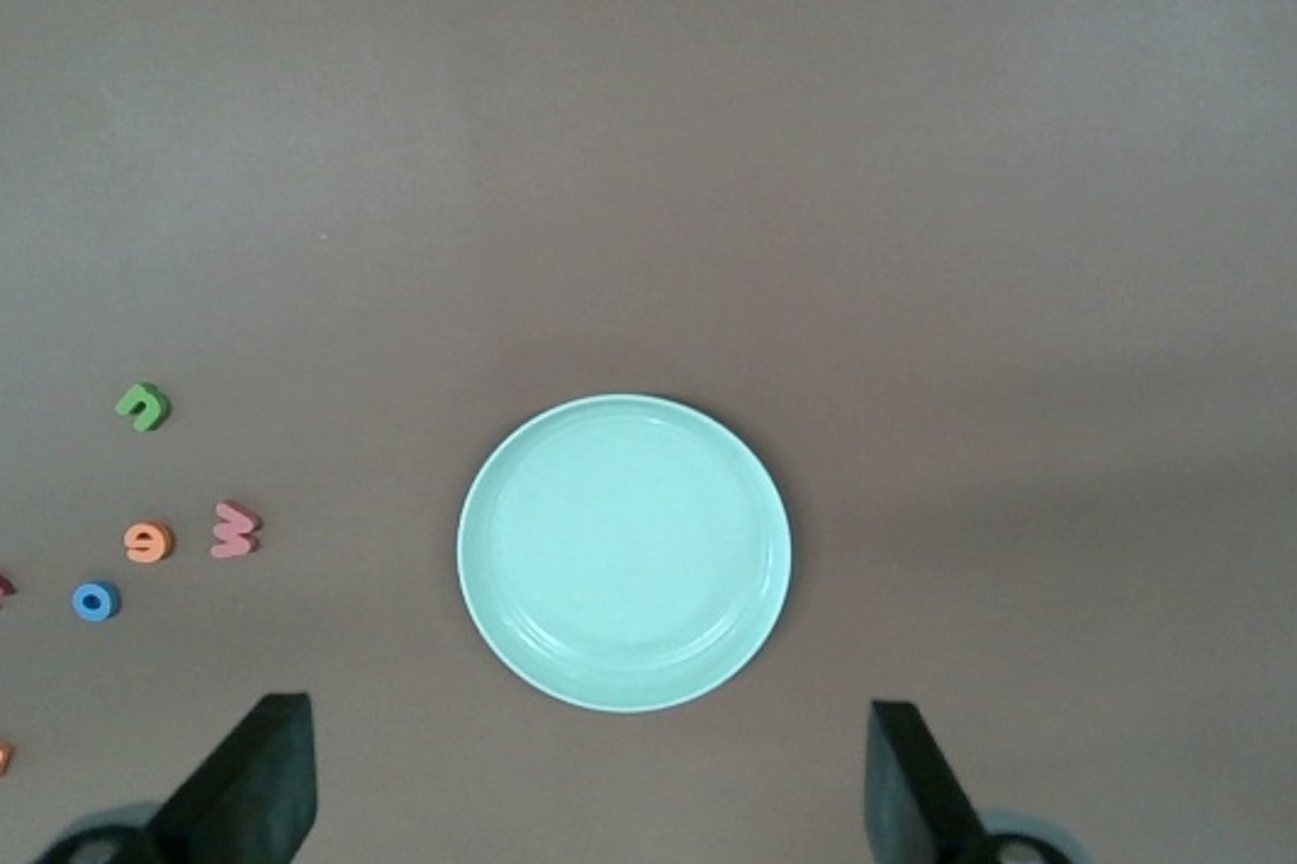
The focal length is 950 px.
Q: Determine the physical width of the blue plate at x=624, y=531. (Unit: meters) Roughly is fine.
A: 0.20 meters
